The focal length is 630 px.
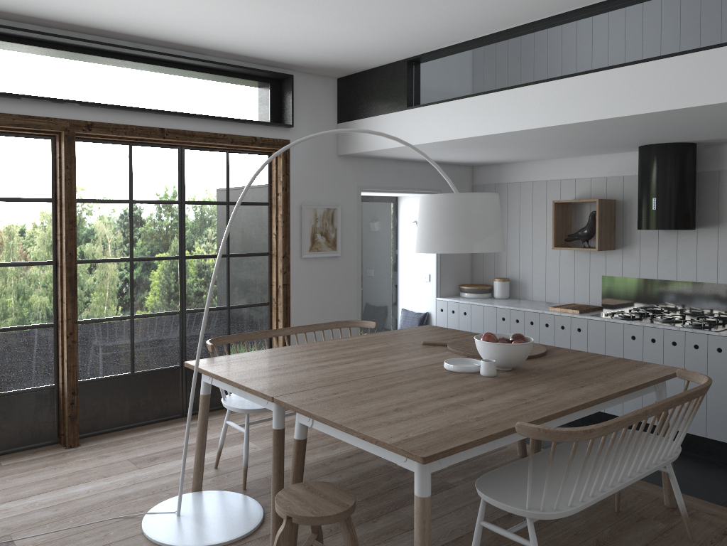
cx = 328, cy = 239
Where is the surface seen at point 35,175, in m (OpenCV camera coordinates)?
(-1.99, -0.43, 4.28)

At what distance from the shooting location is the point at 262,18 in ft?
13.2

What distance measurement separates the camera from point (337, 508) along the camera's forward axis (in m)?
2.41

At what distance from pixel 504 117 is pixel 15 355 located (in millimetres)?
3672

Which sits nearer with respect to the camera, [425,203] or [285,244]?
[425,203]

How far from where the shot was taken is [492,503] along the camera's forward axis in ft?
8.11

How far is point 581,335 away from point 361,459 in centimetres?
235

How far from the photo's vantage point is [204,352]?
200 inches

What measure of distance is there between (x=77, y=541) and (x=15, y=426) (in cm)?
149

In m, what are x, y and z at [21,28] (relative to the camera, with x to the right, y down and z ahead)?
(-1.96, -1.35, 4.02)

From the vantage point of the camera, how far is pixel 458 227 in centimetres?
299

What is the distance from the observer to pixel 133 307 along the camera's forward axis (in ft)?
15.5

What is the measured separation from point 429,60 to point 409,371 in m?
2.63

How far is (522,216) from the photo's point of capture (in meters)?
6.39

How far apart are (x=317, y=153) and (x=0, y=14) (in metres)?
2.64

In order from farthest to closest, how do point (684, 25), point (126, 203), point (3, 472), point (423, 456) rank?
1. point (126, 203)
2. point (3, 472)
3. point (684, 25)
4. point (423, 456)

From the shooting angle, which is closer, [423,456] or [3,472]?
[423,456]

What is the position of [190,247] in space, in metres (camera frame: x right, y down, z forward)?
(-1.09, 0.07, 5.00)

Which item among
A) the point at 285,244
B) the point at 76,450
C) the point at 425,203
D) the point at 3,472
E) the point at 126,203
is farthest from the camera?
the point at 285,244

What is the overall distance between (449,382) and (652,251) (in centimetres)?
320

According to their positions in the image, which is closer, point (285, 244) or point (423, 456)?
point (423, 456)

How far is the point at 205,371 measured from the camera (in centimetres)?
339

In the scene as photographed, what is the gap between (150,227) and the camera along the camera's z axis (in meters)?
4.78
